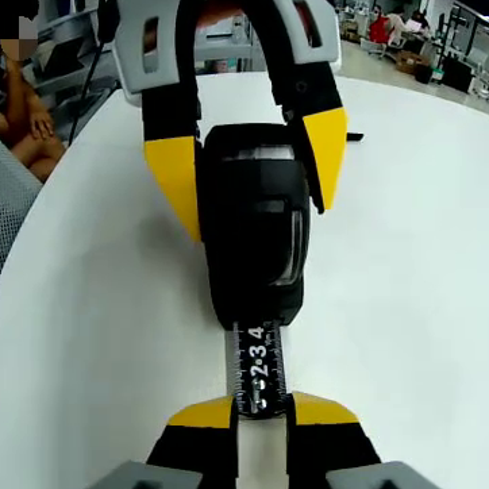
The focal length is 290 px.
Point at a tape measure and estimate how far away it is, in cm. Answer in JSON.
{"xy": [258, 364], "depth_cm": 12.6}
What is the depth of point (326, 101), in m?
0.105
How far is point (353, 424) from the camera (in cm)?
7.7
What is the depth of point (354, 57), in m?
3.280
